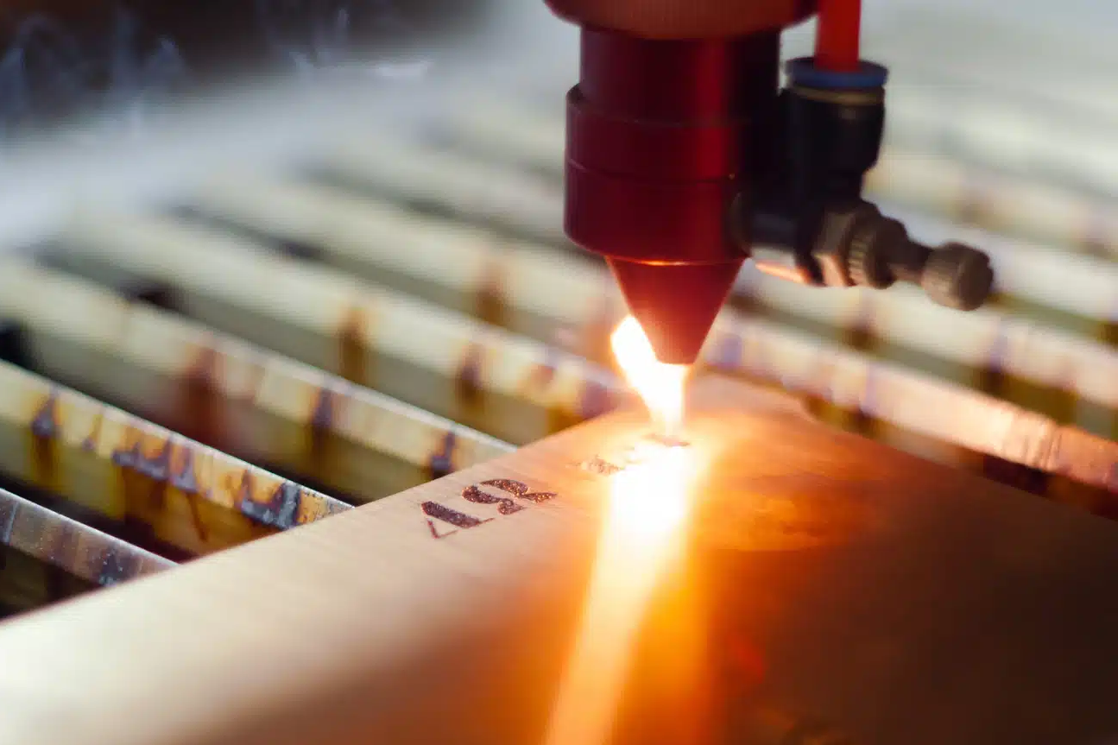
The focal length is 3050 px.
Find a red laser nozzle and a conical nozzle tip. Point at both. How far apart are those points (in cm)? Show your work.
Red laser nozzle: pixel (668, 170), depth ~ 39.3 cm
Conical nozzle tip: pixel (675, 303), depth ~ 40.7 cm
Difference in the image plane ~ 1.6 cm
Depth difference = 40.7 - 39.3 = 1.4 cm
Distance = sqrt(difference in the image plane**2 + depth difference**2) = sqrt(1.6**2 + 1.4**2) = 2.1 cm
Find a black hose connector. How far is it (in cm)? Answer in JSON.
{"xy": [831, 202], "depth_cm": 39.2}
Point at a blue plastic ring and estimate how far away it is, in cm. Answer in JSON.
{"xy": [836, 78], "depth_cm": 39.0}
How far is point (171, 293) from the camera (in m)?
0.570
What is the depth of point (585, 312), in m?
0.547
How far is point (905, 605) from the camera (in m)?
0.407
